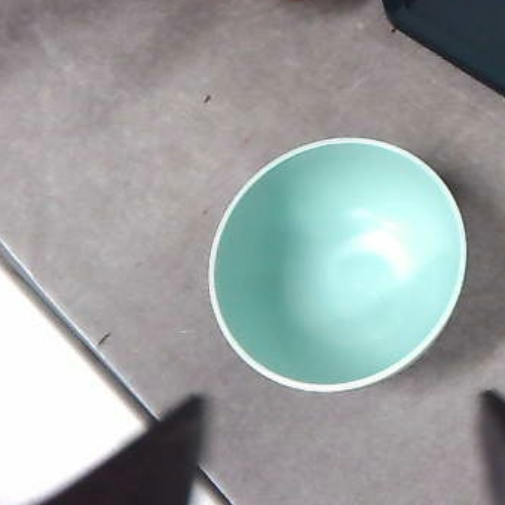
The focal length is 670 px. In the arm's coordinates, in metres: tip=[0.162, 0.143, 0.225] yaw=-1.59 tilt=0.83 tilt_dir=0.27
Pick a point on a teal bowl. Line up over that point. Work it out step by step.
Teal bowl: at (339, 263)
Spot straight below the gripper: (470, 495)
Error right in the image ≈ -0.058 m
Error up in the image ≈ 0.113 m
Image right, in the arm's axes = (cos(yaw), sin(yaw)) = (cos(-1.59), sin(-1.59)) = (-0.019, -1.000)
Image up, in the arm's axes = (-sin(yaw), cos(yaw)) = (1.000, -0.019)
Move = error right × image right + error up × image up = -0.058 × (-0.019, -1.000) + 0.113 × (1.000, -0.019) = (0.114, 0.056) m
New position = tip + move = (0.162, 0.143) + (0.114, 0.056) = (0.276, 0.199) m
Distance to move = √(0.114² + 0.056²) = 0.127 m
Lined up before moving (within 0.02 m)? 0.127 ≥ 0.02, so no
